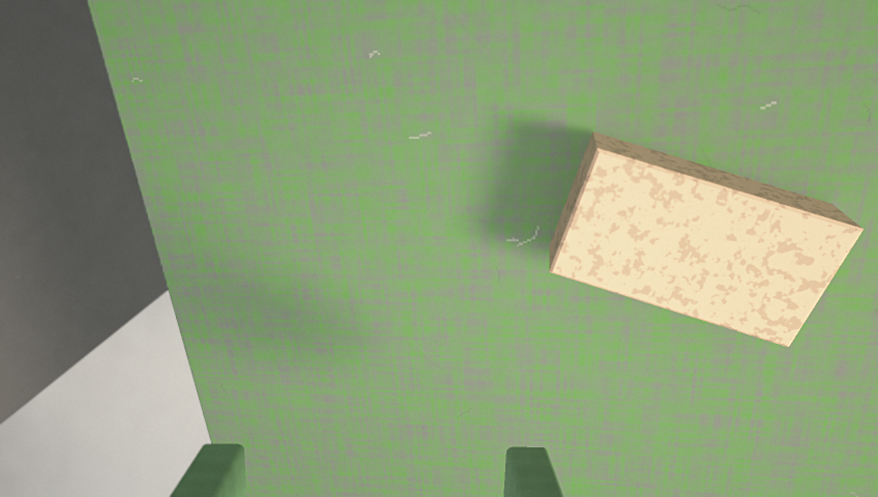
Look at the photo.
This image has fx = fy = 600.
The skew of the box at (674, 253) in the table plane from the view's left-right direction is 15 degrees.
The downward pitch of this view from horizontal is 64 degrees.
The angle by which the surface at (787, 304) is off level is 0 degrees.
